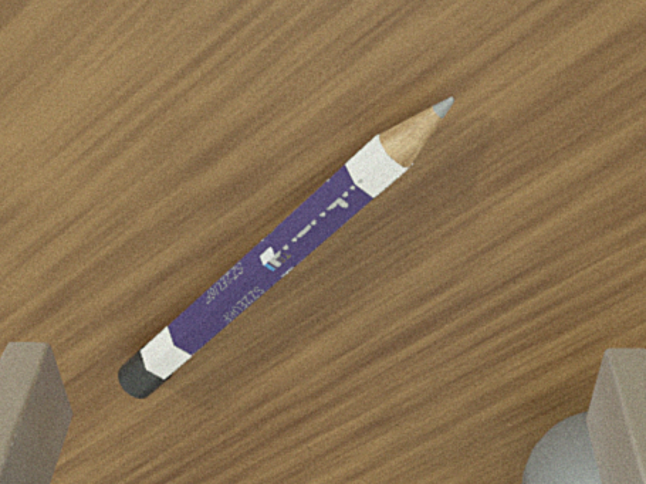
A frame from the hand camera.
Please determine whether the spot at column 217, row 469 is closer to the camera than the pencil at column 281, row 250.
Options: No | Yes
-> No
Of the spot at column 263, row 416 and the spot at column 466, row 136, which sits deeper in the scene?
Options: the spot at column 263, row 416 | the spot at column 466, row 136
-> the spot at column 263, row 416
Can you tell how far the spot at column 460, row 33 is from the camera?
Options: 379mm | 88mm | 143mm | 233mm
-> 143mm
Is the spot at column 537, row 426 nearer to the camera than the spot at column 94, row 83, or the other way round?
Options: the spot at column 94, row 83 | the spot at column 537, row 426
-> the spot at column 94, row 83
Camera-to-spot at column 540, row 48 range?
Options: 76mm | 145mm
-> 145mm
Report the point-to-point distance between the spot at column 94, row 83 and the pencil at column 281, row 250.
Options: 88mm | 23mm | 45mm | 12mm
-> 45mm
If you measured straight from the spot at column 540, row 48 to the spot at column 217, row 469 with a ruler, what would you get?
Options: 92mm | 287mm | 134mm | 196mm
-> 134mm
